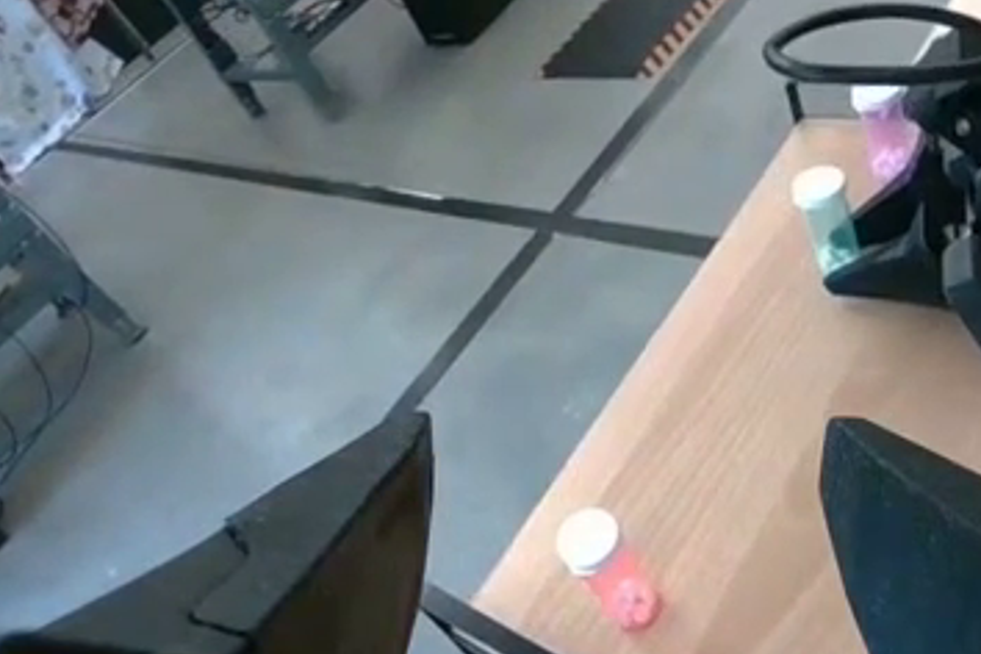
How far must the fingertips go to be at the pink medicine bottle located at column 597, row 555? 10.5 in, roughly.
